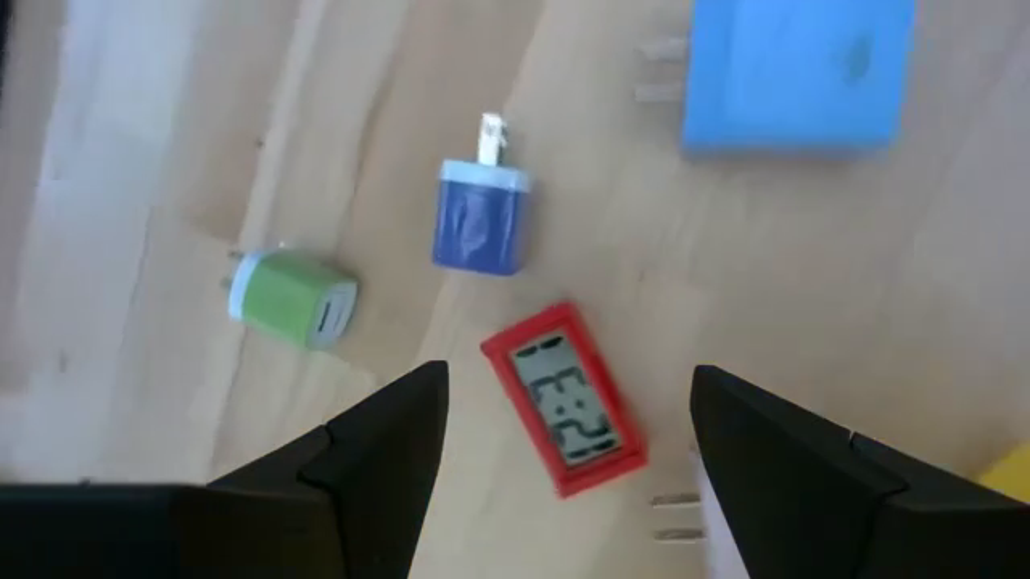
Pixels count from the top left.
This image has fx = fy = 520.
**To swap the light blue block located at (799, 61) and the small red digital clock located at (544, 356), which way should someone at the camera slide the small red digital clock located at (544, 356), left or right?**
right

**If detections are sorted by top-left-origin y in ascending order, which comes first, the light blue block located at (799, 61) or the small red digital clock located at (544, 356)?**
the light blue block

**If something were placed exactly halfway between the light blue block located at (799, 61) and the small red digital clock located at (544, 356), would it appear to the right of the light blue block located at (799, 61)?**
no

